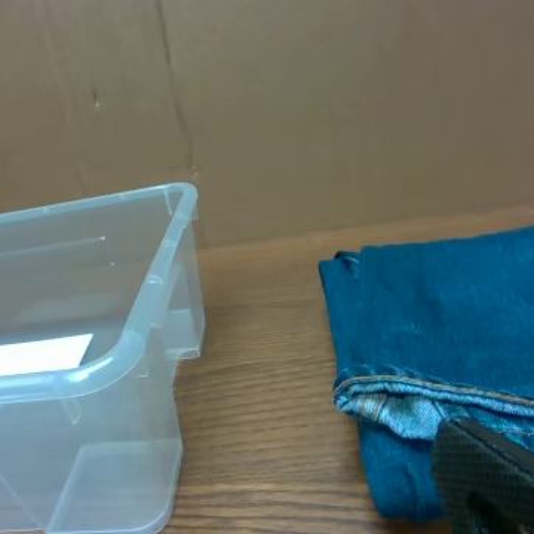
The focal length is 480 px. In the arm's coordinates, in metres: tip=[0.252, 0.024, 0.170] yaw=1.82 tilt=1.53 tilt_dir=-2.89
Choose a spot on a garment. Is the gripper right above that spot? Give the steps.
Garment: pixel (511, 328)
Where the gripper would land: below the image
Error right in the image ≈ 0.172 m
Error up in the image ≈ 0.193 m
Image right, in the arm's axes = (cos(yaw), sin(yaw)) = (cos(1.82), sin(1.82)) = (-0.247, 0.969)
Image up, in the arm's axes = (-sin(yaw), cos(yaw)) = (-0.969, -0.247)
Move = error right × image right + error up × image up = 0.172 × (-0.247, 0.969) + 0.193 × (-0.969, -0.247) = (-0.230, 0.119) m
Goal = tip + move = (0.252, 0.024) + (-0.230, 0.119) = (0.022, 0.143) m
Distance to move = √((-0.230)² + 0.119²) = 0.259 m
Lined up (within 0.02 m)? 0.259 ≥ 0.02, so no
